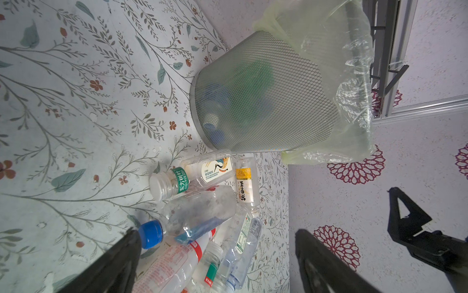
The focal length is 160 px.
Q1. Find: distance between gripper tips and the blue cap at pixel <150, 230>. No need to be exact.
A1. about 166 mm

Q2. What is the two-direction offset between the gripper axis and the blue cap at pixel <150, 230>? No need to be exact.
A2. 92 mm to the left, 106 mm down

